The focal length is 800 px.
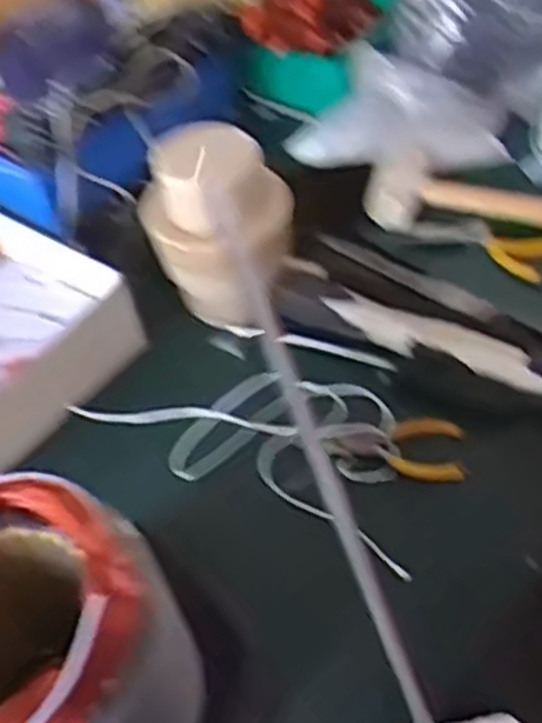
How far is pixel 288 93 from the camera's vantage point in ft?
3.02

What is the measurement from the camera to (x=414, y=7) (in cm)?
81.1

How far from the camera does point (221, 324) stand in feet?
2.31

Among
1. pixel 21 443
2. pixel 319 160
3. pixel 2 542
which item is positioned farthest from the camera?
pixel 319 160

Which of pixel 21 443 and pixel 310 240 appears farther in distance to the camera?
pixel 310 240

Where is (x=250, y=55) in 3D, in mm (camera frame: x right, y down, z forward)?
(-22, -351, 924)

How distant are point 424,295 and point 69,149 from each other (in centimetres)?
35.6

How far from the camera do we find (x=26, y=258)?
0.73 metres

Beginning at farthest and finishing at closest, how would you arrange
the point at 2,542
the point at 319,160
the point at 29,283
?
the point at 319,160, the point at 29,283, the point at 2,542

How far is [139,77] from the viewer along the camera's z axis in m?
0.78

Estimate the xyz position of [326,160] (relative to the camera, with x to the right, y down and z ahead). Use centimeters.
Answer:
(5.7, -20.4, 81.2)

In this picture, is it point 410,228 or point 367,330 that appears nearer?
point 367,330

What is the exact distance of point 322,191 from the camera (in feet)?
2.44

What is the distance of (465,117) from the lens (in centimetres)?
80.0

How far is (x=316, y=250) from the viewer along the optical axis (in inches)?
29.83

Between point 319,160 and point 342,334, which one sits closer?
point 342,334

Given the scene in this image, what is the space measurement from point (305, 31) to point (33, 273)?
0.40 meters

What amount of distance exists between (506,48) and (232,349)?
42.4 cm

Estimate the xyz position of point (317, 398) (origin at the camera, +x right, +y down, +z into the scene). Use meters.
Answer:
(0.039, 0.029, 0.651)

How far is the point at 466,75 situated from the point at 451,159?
3.57 inches

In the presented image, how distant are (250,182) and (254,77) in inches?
13.89

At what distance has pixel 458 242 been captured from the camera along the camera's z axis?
2.399 feet

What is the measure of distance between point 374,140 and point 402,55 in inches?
3.57
